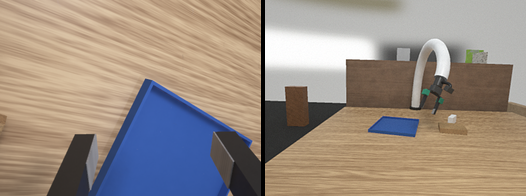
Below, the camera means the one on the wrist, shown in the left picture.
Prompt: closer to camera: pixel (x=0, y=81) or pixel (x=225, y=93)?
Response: pixel (x=0, y=81)

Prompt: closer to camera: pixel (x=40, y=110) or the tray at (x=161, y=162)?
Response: pixel (x=40, y=110)

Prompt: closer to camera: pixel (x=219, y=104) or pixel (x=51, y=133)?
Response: pixel (x=51, y=133)

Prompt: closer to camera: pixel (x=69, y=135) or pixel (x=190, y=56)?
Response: pixel (x=69, y=135)

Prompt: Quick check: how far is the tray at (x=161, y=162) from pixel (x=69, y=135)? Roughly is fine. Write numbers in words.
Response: five inches

